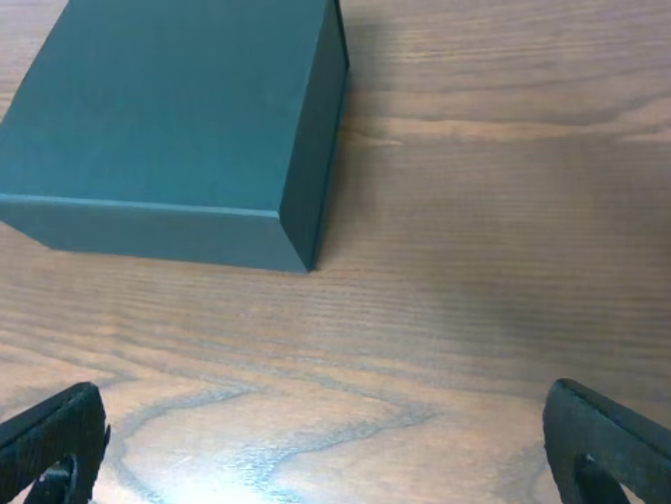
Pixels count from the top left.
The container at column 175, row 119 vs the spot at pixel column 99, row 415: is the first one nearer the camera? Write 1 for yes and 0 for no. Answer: 0
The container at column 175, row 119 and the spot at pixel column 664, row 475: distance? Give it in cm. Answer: about 25.8 cm
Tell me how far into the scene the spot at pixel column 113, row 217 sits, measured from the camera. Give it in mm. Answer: about 253 mm
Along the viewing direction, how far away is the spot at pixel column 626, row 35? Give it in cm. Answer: about 33.4 cm
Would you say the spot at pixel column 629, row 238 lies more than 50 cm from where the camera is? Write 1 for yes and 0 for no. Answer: 0
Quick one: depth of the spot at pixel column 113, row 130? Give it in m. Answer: about 0.259 m
